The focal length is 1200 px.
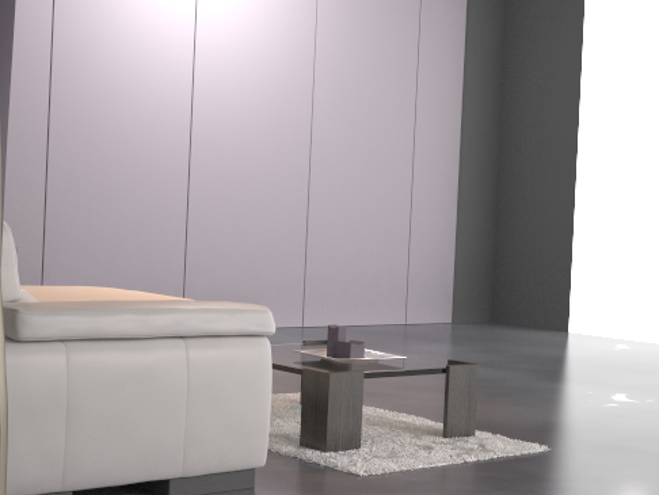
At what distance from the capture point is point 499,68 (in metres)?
9.98

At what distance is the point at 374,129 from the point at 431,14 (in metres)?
1.09

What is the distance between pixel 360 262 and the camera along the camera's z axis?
30.0ft

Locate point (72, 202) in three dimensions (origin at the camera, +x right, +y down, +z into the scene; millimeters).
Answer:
(-1599, -280, 7714)

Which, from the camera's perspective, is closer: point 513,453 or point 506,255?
point 513,453

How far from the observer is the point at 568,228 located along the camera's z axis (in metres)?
9.40

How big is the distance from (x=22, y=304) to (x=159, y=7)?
515cm

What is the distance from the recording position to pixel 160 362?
330 centimetres

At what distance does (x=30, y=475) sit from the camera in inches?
122

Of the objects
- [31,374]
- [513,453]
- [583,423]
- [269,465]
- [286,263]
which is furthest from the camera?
[286,263]

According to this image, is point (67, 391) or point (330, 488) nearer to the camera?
point (67, 391)

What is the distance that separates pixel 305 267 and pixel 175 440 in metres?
5.52

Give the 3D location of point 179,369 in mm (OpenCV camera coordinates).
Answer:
(-406, 334, 3334)

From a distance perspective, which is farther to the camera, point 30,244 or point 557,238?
point 557,238

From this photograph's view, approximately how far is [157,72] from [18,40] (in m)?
0.95

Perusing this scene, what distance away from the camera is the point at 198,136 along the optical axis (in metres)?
8.24

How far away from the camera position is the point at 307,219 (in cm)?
883

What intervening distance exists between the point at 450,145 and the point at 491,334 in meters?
1.67

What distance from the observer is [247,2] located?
8.43m

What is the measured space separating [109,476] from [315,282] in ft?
18.7

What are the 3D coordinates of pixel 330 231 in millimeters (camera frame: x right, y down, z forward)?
(10, -120, 8952)

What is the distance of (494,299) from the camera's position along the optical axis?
10.0 meters

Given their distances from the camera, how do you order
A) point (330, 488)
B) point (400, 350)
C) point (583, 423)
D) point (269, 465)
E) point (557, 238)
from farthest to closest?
point (557, 238), point (400, 350), point (583, 423), point (269, 465), point (330, 488)
